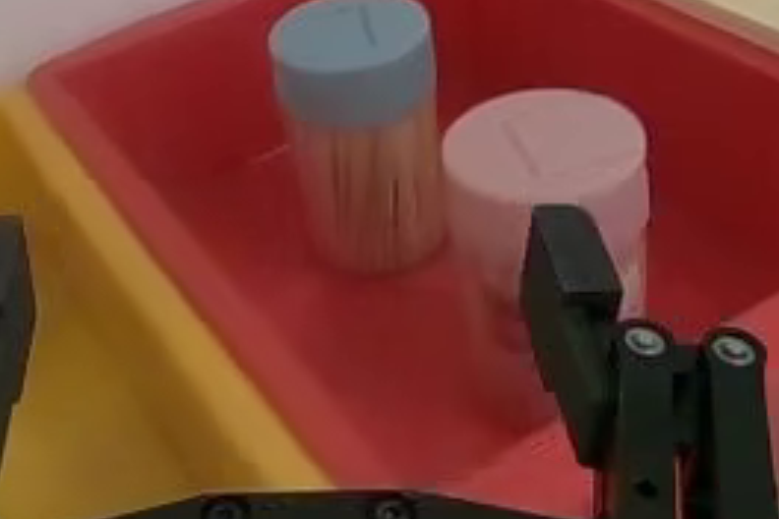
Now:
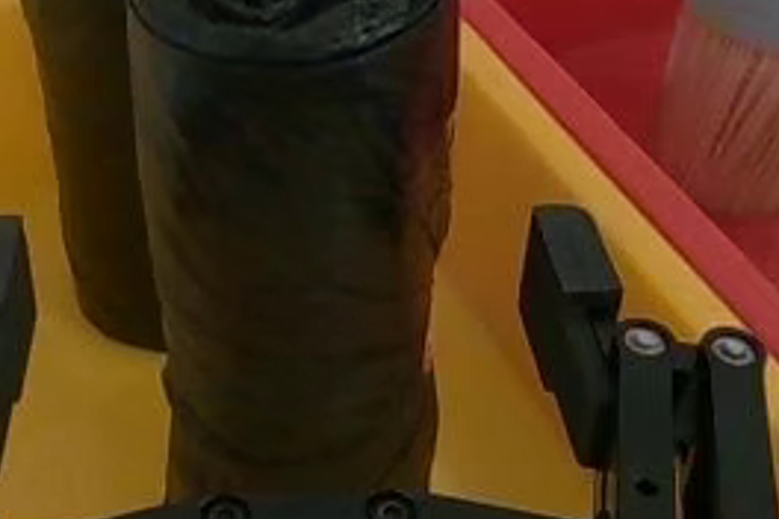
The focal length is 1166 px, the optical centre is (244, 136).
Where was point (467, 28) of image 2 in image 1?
[74, 165]
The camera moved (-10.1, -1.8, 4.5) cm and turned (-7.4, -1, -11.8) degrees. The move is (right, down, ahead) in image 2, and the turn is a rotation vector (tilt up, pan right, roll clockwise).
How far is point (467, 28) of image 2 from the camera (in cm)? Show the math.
Match in image 1: (74, 165)
Lens distortion: small
Corrected for the turn = (74, 165) rotated by (7.4, 1, 11.8) degrees = (107, -18)
Shift in x = 107 − 467 = -360 px
Pixels from centre = 107 − 244 = -137 px
Depth = (focal length × move right − pixels from centre × move ahead) ÷ shift = (1166 × (-10.1) − (-137) × 4.5) ÷ (-360) = (-11776.6 − (-616.5)) ÷ (-360) = -11160.1 ÷ (-360) = 31.0 cm
